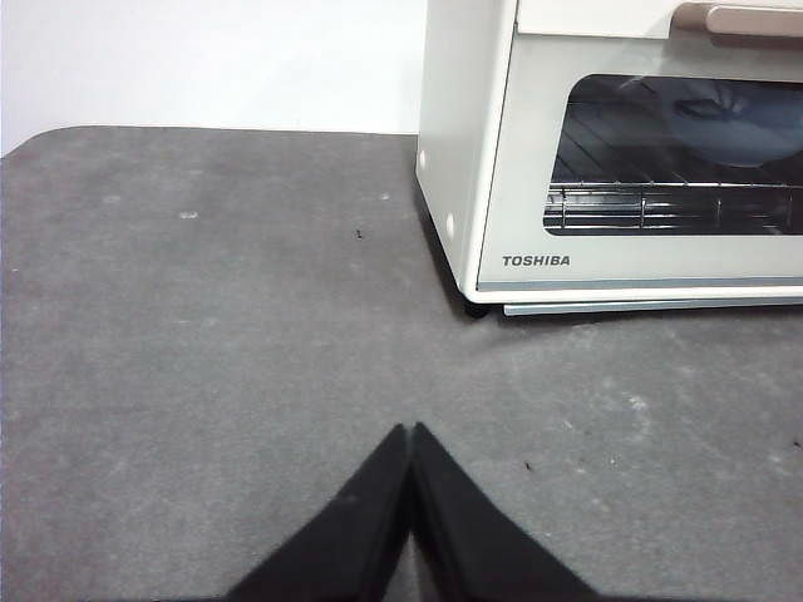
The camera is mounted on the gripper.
**In this image, how far are the gripper's fingertips from the beige handle?**
~23.4 cm

